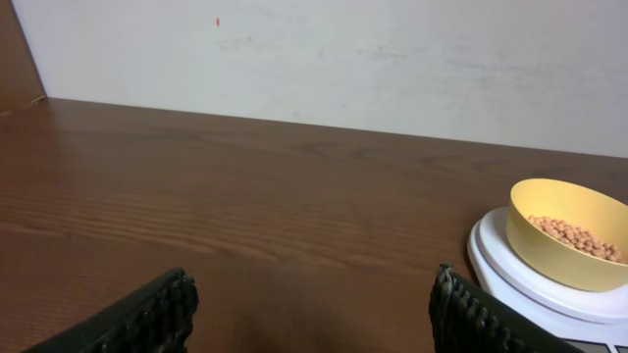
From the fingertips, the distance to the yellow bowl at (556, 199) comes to 346 mm.
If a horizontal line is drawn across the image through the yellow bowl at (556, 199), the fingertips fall below it.
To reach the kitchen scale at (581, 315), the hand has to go right.
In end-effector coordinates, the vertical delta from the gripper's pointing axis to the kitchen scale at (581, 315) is 141 mm down.
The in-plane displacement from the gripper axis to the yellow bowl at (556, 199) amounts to 252 mm right and 94 mm down.
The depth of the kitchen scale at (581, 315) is 256 mm.
